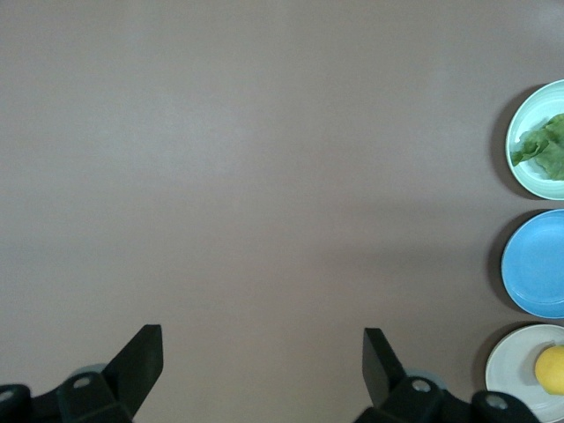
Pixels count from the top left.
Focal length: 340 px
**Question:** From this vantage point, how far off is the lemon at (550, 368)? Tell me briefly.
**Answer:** Roughly 596 mm.

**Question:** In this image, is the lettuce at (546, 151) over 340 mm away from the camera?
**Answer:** Yep

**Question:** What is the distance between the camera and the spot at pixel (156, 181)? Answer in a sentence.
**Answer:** It's roughly 604 mm from the lens.

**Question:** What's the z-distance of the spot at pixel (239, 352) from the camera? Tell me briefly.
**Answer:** Approximately 640 mm.

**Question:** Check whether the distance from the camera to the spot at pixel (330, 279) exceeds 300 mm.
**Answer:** Yep

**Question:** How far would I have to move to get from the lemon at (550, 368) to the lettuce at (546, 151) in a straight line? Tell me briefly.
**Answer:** Around 379 mm.

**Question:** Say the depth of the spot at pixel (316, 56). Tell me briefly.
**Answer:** Roughly 574 mm from the viewpoint.

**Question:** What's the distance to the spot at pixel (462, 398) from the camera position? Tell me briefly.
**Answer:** Close to 646 mm.

